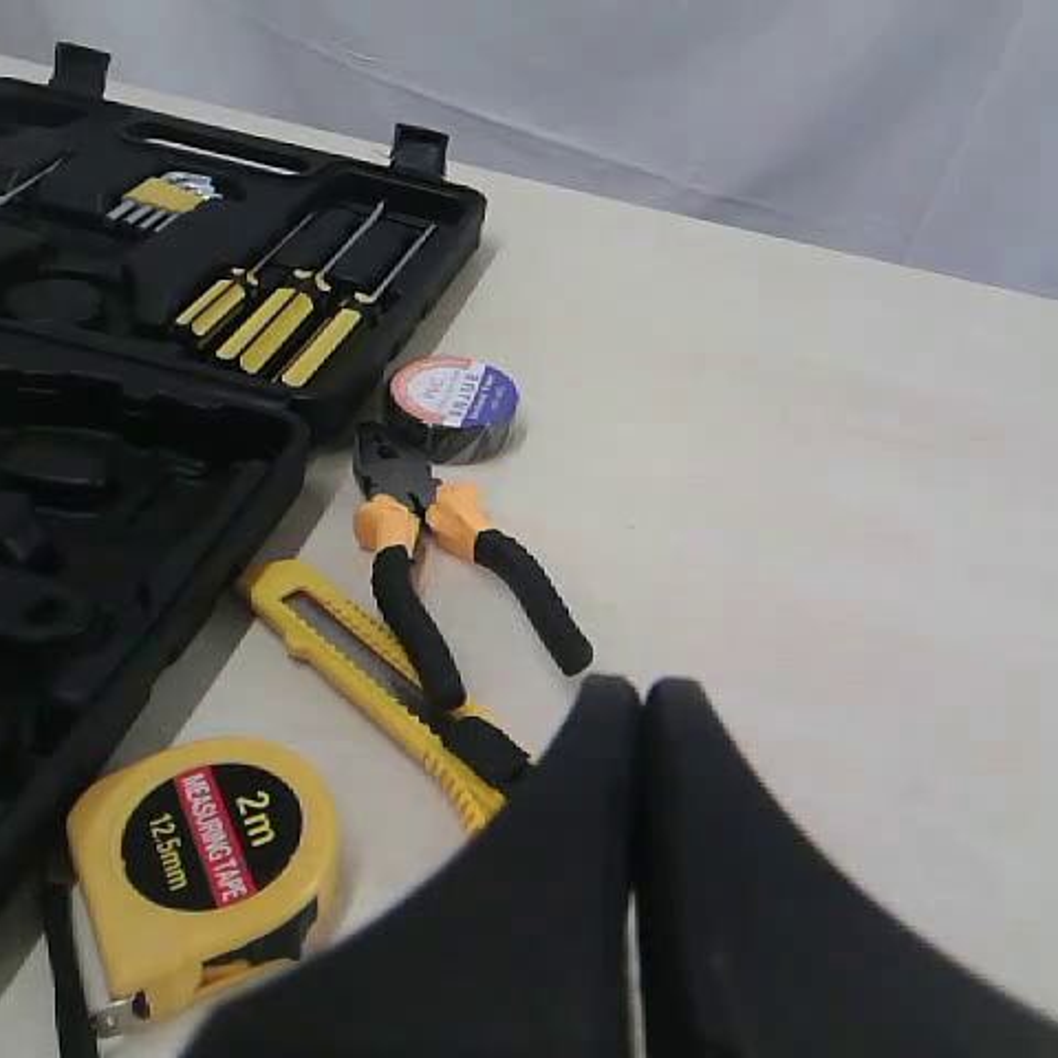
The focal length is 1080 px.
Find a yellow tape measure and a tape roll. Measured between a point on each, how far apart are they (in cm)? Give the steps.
Yellow tape measure: at (203, 847), depth ≈ 26.3 cm
Tape roll: at (452, 406), depth ≈ 42.7 cm
Difference in the image plane ≈ 12.3 cm
Depth difference = 42.7 - 26.3 = 16.4 cm
Distance = √(difference in the image plane² + depth difference²) = √(12.3² + 16.4²) = 20.5 cm
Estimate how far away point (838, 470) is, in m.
0.469
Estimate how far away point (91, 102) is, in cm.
57.8
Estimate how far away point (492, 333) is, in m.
0.511
